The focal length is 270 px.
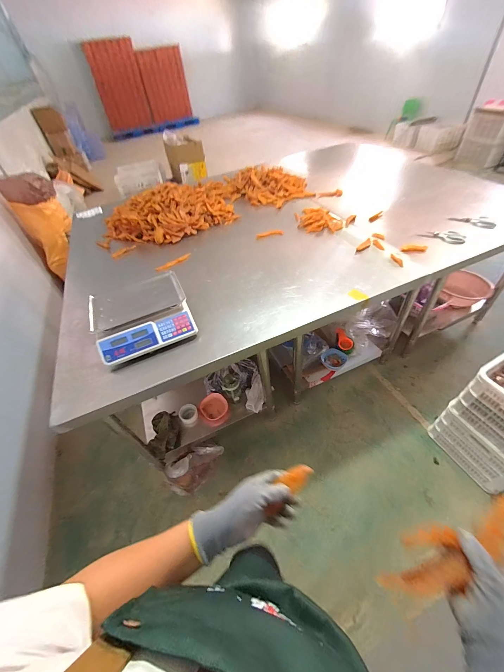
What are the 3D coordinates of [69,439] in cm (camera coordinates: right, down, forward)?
(-101.0, 57.7, 147.7)

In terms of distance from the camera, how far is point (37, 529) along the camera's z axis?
1394mm

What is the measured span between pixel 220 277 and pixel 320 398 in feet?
3.09

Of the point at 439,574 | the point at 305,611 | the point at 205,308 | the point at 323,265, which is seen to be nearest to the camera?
the point at 439,574

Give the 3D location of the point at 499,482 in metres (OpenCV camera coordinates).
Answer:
(1.040, 0.617, 1.119)

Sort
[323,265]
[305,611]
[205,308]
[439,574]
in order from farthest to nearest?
[323,265]
[205,308]
[305,611]
[439,574]

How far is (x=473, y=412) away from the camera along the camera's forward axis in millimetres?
1113

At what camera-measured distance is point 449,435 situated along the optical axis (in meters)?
1.28

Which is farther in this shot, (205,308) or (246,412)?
(246,412)

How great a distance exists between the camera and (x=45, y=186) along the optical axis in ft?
6.67

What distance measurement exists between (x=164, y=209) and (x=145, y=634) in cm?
163.3

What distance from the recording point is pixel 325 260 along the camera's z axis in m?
1.21

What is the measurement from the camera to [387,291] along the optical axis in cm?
102.0

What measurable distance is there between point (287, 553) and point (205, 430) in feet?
2.08

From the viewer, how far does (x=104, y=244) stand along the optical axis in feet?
4.96

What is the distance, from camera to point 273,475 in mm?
453

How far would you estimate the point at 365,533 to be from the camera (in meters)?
1.16

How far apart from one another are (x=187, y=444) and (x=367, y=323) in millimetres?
1229

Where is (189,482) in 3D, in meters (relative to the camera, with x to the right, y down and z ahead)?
(-0.315, 0.734, 1.337)

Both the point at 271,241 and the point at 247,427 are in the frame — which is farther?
the point at 247,427

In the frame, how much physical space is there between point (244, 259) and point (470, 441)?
1.33 m

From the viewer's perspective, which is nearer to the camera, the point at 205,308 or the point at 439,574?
the point at 439,574

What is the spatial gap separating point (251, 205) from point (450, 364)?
1.56m
